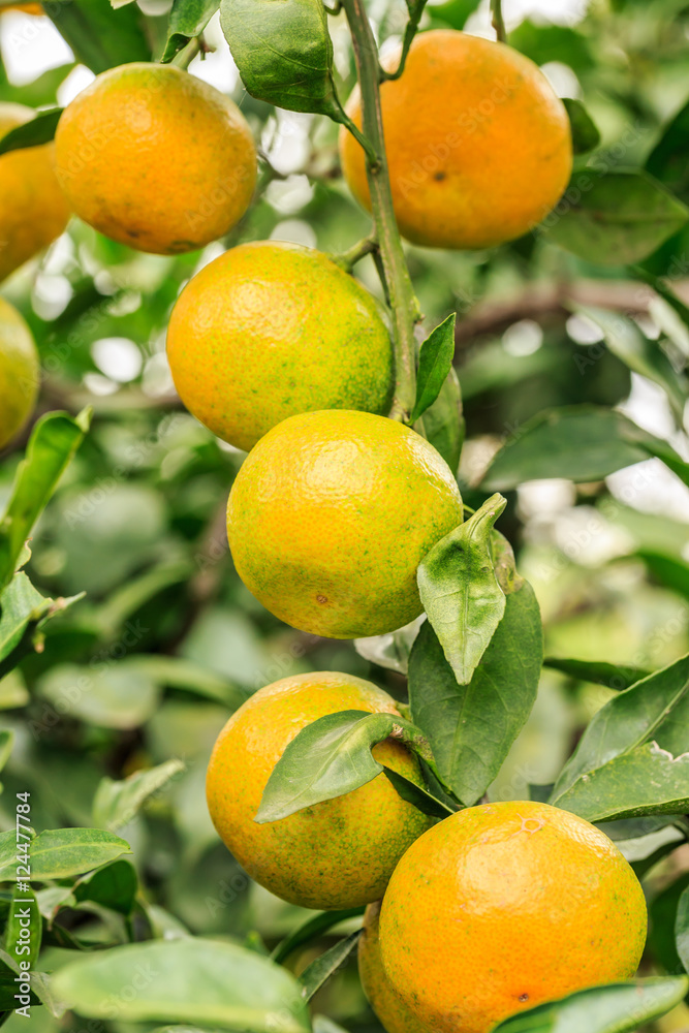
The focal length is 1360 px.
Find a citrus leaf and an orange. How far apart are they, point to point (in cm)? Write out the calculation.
Citrus leaf: at (479, 701), depth ≈ 40.8 cm
Orange: at (339, 521), depth ≈ 37.5 cm
Gap in the image plane ≈ 6.9 cm
Depth gap = 40.8 - 37.5 = 3.3 cm
Total distance = sqrt(gap in the image plane^2 + depth gap^2) = sqrt(6.9^2 + 3.3^2) = 7.6 cm
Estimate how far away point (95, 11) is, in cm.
52.2
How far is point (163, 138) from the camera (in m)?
0.439
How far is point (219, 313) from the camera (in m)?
0.423
